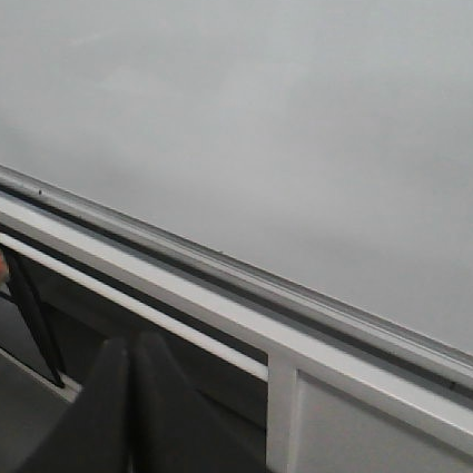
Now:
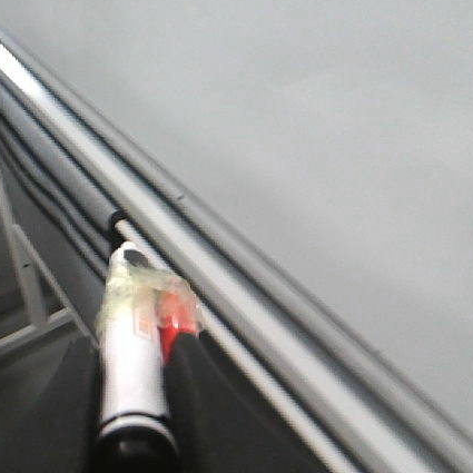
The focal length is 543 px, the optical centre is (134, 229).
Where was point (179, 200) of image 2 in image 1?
[40, 195]
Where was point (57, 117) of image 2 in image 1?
out of view
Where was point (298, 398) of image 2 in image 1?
[186, 321]
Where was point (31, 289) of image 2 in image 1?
out of view
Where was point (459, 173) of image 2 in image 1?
[213, 106]
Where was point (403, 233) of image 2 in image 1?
[199, 161]
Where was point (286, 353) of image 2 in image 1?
[162, 286]
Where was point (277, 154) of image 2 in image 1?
[98, 131]
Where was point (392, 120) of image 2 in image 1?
[161, 82]
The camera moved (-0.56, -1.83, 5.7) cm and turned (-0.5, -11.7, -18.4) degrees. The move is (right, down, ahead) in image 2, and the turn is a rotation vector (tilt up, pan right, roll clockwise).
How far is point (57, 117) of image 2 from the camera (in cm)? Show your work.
Same point in image 1: out of view, so can't triangulate
Depth by eye ≈ 53.6 cm
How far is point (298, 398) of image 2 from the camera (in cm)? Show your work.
Same point in image 1: (186, 321)
Lens distortion: small
With the camera's turn undone = (186, 321) rotated by (0.5, 11.7, 18.4) degrees = (267, 350)
Disparity in y = 350 − 398 = -48 px
Pixels from centre = 350 − 229 = 121 px
Depth = (focal length × move down − pixels from centre × move ahead) / disparity = (543 × (-1.83) − 121 × 5.7) / (-48) = (-993.69 − 689.7) / (-48) = -1683.39 / (-48) = 35.1 cm
